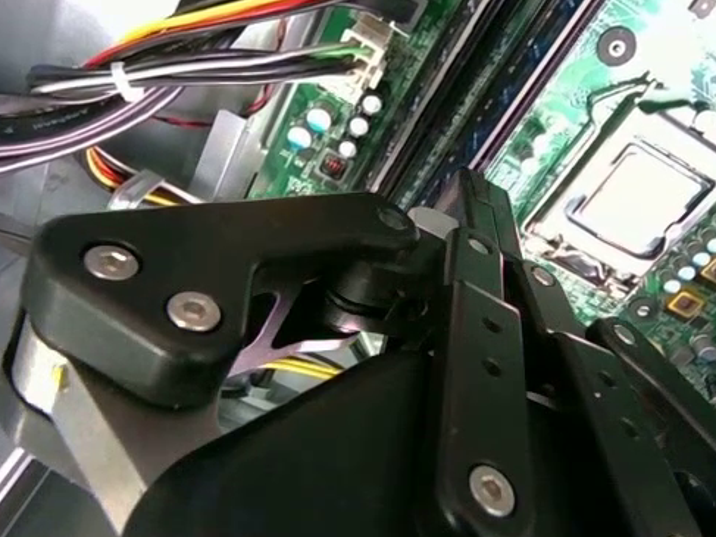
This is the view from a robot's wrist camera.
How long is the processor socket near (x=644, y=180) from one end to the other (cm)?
7.3 cm
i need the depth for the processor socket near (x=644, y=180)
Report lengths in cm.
19.6 cm
